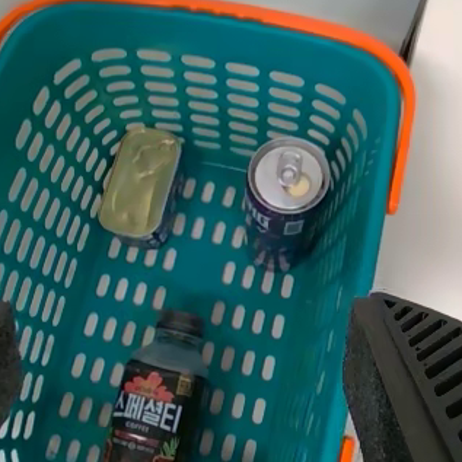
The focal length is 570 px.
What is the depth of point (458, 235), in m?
0.372
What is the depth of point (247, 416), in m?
0.479
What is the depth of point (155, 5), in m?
0.381
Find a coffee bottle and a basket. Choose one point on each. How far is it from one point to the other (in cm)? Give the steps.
Coffee bottle: at (147, 440), depth: about 41.3 cm
Basket: at (193, 8), depth: about 37.9 cm
Difference in the image plane: about 30.2 cm
Depth difference = 41.3 - 37.9 = 3.4 cm
Total distance = sqrt(difference in the image plane^2 + depth difference^2) = sqrt(30.2^2 + 3.4^2) = 30.4 cm
